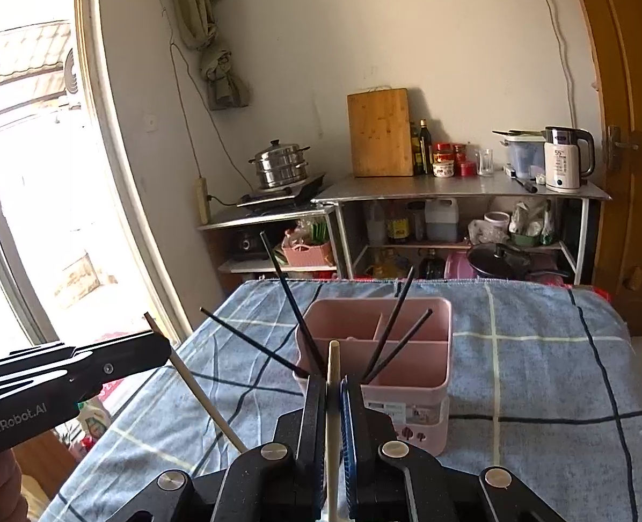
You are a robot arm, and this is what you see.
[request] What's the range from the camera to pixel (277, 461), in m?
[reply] about 0.069 m
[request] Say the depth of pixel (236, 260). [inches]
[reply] about 68.6 in
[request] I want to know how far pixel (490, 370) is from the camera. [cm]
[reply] about 37.1 cm
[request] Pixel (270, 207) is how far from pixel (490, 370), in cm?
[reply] about 126.3 cm
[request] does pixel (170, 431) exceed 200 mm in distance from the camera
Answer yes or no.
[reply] yes
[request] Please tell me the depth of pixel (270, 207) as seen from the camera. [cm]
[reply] about 148.8 cm
